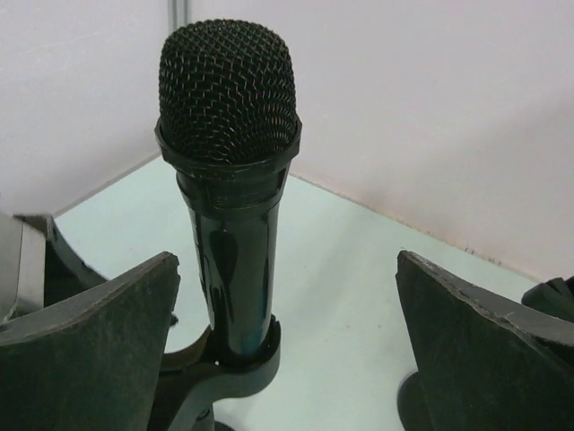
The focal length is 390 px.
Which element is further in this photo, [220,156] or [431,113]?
[431,113]

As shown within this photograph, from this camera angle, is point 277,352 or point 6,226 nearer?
point 6,226

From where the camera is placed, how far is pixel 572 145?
1.832ft

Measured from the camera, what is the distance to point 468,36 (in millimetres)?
549

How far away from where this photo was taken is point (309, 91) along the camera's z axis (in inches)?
27.87

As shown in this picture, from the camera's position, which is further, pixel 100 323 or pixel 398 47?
pixel 398 47

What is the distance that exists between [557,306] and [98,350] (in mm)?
332

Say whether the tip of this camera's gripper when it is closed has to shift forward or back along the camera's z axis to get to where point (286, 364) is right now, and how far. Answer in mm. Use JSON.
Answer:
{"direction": "forward", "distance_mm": 339}

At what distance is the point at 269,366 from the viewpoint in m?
0.24

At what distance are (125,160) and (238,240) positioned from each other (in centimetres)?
72.8

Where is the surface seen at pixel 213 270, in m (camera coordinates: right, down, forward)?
(-0.032, 0.024, 0.169)

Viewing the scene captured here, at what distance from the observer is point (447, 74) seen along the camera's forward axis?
58.7cm

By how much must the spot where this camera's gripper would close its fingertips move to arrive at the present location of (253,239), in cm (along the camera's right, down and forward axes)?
(-1.4, -0.8, 0.5)

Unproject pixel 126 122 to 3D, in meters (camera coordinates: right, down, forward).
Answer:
(-0.316, -0.182, 0.755)

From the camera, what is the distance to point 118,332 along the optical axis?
9.7cm

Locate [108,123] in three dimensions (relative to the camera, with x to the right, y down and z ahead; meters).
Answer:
(-0.333, -0.171, 0.717)

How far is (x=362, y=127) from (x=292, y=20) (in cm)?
21.8

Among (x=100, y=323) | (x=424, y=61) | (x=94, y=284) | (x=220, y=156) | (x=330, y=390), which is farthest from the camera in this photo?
(x=424, y=61)

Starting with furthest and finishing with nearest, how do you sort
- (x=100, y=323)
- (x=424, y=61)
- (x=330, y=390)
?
(x=424, y=61), (x=330, y=390), (x=100, y=323)

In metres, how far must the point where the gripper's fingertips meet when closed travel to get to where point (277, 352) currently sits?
0.12

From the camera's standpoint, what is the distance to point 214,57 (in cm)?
10.4

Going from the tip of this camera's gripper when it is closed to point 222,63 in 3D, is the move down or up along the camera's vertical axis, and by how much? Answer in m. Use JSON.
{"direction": "up", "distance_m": 0.059}

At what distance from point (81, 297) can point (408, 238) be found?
2.217 feet

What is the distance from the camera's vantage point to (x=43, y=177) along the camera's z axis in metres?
0.65

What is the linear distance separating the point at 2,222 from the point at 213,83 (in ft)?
0.27

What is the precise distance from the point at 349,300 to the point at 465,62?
1.292ft

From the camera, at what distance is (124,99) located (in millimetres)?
728
